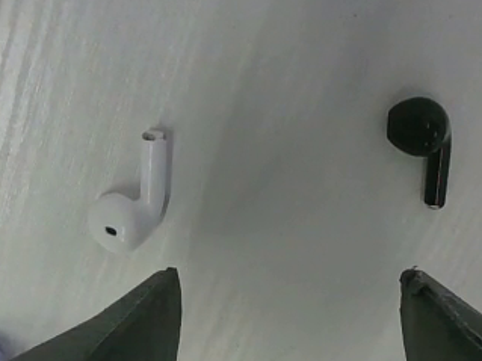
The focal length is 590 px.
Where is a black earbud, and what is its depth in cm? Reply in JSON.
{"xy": [420, 130], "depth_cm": 15.4}
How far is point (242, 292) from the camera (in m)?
0.17
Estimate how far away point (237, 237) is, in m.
0.17
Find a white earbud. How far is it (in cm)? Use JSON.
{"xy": [121, 221], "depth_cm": 15.7}
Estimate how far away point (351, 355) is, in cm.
18.4
